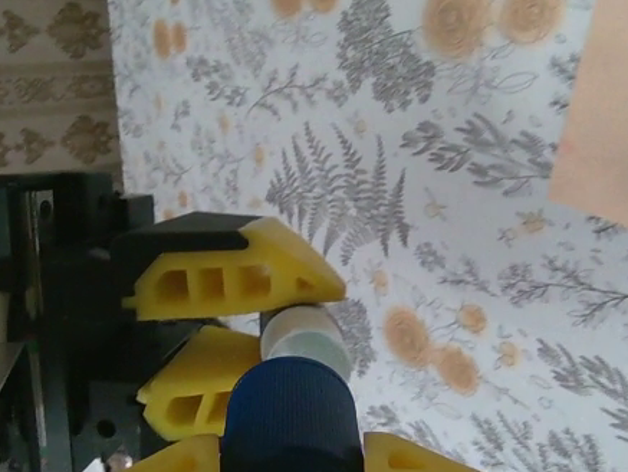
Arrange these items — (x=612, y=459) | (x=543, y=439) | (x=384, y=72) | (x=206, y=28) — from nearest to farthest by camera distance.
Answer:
(x=612, y=459)
(x=543, y=439)
(x=384, y=72)
(x=206, y=28)

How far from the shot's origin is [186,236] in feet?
0.522

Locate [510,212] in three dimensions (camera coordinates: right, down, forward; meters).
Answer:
(0.099, -0.012, 0.289)

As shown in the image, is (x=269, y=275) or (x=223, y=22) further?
(x=223, y=22)

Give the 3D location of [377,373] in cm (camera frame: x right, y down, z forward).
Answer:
(4.5, 9.8, 40.0)

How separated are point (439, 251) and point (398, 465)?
0.259 m

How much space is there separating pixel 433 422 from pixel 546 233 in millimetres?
156

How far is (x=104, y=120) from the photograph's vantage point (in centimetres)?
76.8

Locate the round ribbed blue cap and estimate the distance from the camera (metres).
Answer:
(291, 459), 0.081 metres

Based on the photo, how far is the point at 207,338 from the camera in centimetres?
19.6

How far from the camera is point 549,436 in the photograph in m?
0.298

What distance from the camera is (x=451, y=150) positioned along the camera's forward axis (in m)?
0.310

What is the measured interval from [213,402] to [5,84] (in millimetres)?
661

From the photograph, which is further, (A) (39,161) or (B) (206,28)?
(A) (39,161)

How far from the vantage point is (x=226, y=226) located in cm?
16.7

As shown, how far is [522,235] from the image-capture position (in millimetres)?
286

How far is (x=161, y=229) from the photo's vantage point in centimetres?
16.3

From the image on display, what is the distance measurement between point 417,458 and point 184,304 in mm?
99
